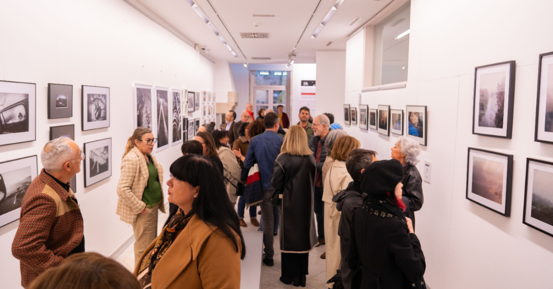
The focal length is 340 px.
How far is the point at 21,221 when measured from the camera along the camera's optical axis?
2.19 metres

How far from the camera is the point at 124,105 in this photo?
5574mm

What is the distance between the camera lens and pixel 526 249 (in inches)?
101

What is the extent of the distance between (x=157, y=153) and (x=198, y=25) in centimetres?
300

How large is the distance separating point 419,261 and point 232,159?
10.8 feet

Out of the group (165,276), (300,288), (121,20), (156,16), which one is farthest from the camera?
(156,16)

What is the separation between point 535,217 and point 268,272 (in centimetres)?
332

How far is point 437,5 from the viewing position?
4.18 m

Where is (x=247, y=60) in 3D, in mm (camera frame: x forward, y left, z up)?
(14883, 1251, 3633)

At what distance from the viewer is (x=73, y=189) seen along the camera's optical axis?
13.2 feet

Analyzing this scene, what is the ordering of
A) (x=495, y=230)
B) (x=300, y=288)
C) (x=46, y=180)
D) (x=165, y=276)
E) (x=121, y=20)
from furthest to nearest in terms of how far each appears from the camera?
(x=121, y=20) → (x=300, y=288) → (x=495, y=230) → (x=46, y=180) → (x=165, y=276)

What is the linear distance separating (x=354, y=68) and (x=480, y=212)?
19.6 feet

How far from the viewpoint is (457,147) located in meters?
3.61

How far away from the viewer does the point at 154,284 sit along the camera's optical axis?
5.67ft

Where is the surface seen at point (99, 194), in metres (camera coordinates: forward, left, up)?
(4.71, 2.43, -0.68)

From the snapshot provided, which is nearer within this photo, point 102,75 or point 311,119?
point 102,75

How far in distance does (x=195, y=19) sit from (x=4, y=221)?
5377mm

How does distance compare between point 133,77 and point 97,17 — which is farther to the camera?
point 133,77

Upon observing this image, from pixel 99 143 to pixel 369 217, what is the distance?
3877 millimetres

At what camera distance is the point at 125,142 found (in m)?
5.67

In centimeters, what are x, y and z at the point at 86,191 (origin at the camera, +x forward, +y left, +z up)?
(435, 240, -60)

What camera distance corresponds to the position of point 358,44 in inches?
324

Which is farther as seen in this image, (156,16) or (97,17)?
(156,16)
